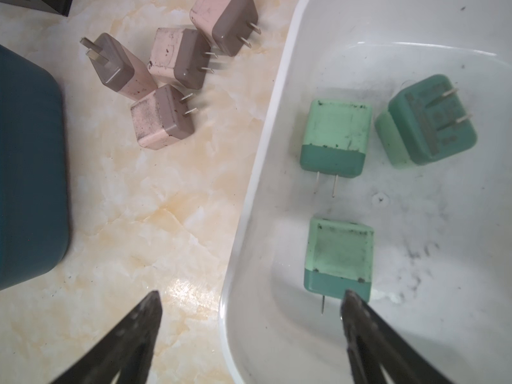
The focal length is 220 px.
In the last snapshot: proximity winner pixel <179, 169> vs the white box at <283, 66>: The white box at <283, 66>.
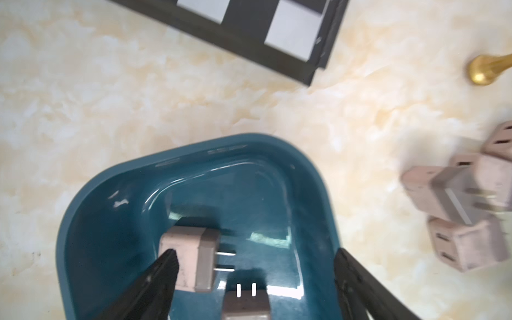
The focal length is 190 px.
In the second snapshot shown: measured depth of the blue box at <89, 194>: 0.111 m.
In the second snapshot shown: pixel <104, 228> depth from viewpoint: 0.136 m.
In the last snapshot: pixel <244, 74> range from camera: 0.177 m.
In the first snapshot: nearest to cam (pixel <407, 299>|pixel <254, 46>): Pixel <407, 299>.
